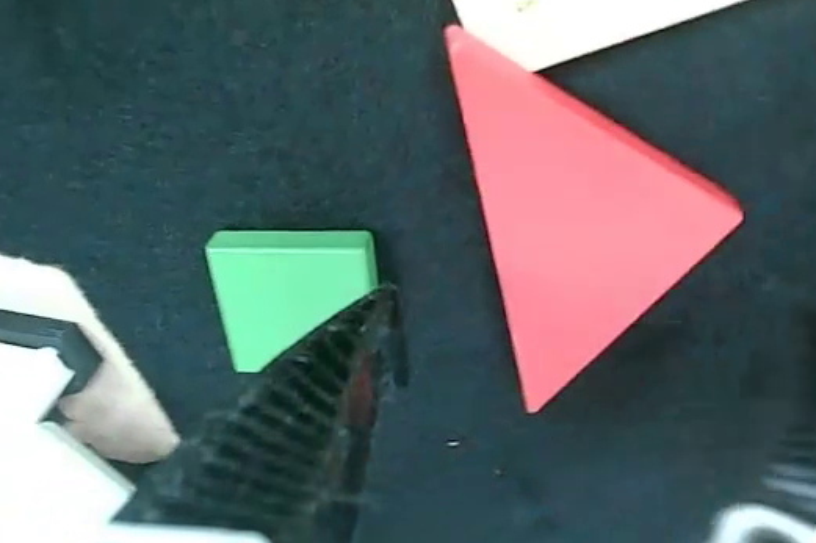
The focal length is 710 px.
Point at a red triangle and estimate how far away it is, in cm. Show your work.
Position in the image: (588, 208)
Edges: (485, 220), (699, 174)
Size in the image = √((699 − 485)² + (220 − 174)²) = 219 px
True size ≈ 4.4 cm
Distance from the camera = focal length × true size / size in the image = 710 × 4.4 / 219 = 14.3 cm
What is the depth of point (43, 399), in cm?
17.6
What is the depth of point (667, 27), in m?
0.131
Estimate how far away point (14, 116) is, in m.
0.149
